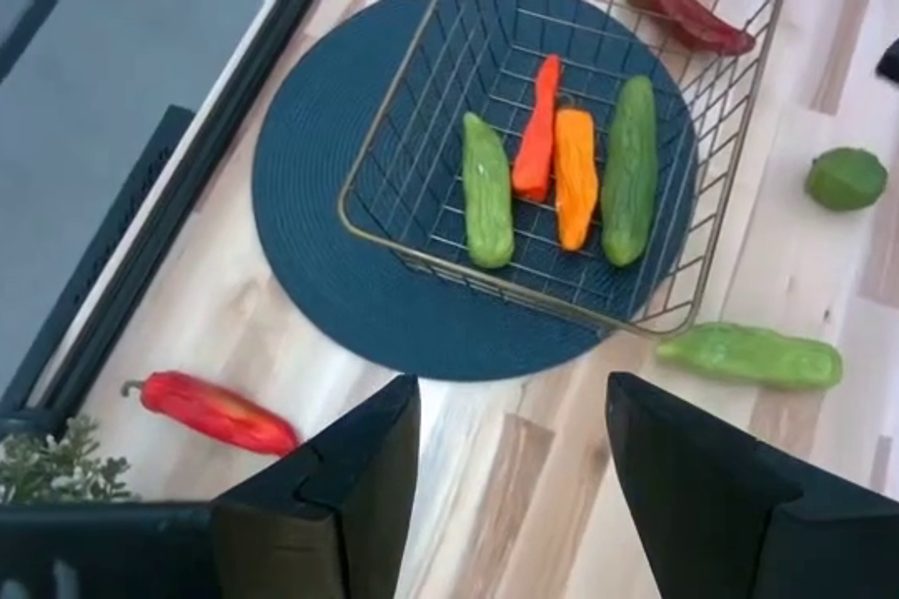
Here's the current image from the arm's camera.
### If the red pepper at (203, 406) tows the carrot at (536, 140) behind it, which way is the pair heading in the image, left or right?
left

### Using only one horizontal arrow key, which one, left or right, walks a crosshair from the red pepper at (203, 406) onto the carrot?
right

